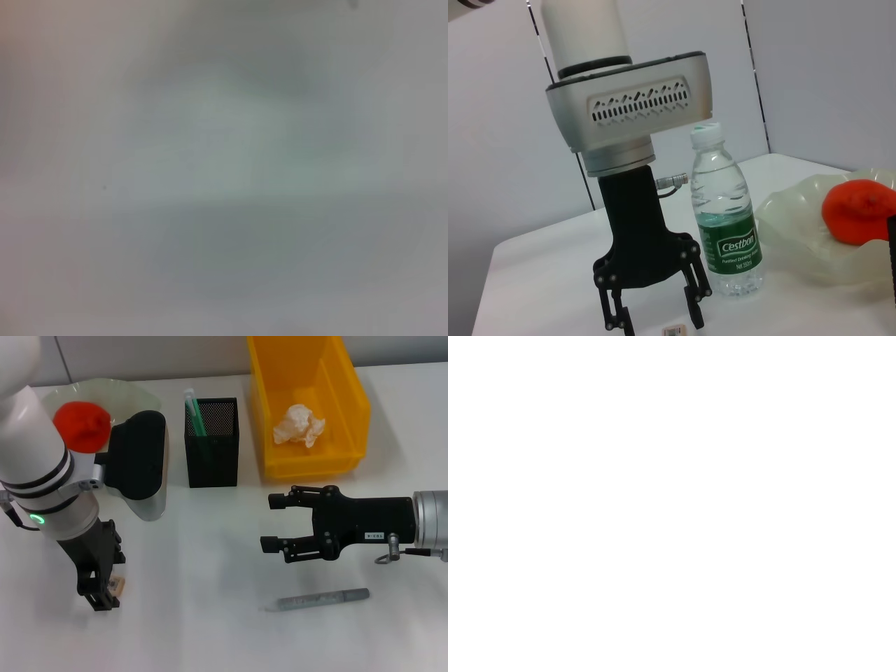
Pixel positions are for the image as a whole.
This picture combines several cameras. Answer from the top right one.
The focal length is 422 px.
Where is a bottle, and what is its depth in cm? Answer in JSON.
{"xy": [726, 210], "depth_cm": 41.7}
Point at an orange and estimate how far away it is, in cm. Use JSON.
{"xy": [861, 210], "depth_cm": 45.6}
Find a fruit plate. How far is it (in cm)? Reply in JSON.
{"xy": [812, 238], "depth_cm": 51.3}
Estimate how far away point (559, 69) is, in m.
0.310
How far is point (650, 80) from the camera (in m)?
0.295
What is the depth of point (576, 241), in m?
0.713
